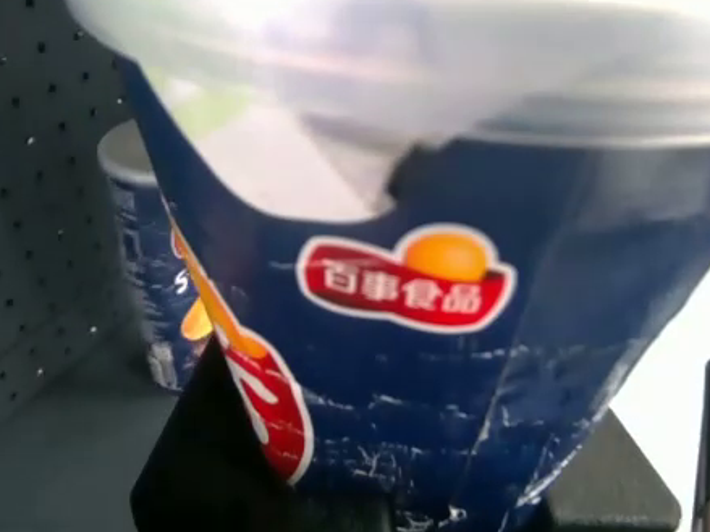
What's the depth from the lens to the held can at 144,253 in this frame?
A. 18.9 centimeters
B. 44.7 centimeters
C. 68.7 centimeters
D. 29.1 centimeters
D.
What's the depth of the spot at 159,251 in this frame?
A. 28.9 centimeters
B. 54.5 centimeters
A.
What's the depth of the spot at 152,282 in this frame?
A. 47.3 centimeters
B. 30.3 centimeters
B.
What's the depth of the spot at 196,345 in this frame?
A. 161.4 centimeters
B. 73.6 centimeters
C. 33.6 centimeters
C.
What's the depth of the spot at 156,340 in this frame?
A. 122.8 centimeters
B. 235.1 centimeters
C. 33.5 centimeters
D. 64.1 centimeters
C.
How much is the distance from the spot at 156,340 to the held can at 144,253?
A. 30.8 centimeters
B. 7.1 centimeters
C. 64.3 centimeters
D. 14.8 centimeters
B.
